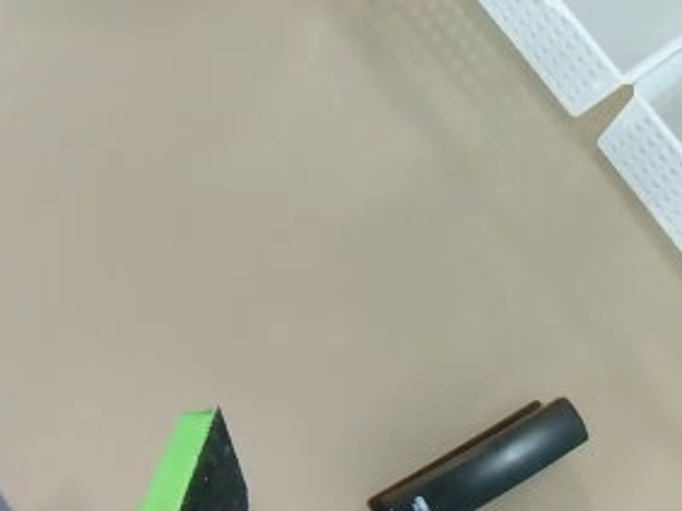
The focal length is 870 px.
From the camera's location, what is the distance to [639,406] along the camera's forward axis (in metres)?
0.53

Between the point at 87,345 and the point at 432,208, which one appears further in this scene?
the point at 432,208

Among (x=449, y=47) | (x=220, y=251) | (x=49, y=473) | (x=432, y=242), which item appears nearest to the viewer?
(x=49, y=473)

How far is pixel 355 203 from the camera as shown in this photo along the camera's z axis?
52.4cm

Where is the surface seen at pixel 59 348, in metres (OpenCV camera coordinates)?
(-0.152, 0.052, 0.456)

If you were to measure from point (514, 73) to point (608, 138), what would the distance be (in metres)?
0.08

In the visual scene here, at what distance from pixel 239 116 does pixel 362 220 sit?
0.320ft

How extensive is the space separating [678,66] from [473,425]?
0.956ft

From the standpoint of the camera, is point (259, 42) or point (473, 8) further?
point (473, 8)

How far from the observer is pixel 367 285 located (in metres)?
0.51

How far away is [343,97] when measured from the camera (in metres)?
0.55

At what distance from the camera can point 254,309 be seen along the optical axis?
49.0 cm

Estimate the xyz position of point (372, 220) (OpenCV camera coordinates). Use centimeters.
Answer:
(1.9, -2.1, 52.4)

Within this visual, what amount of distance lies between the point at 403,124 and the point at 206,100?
12.6 centimetres

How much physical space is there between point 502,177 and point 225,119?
0.18 metres

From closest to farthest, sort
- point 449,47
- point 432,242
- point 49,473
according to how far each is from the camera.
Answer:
point 49,473 < point 432,242 < point 449,47

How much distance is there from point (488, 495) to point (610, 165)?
25.5 centimetres

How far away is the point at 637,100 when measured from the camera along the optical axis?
509 mm

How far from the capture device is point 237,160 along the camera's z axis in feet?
1.69

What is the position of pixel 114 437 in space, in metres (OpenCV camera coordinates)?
(-0.120, 0.098, 0.449)

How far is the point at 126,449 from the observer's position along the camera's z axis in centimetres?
44.9

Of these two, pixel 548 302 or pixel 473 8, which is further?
pixel 473 8

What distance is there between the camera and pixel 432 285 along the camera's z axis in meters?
0.52
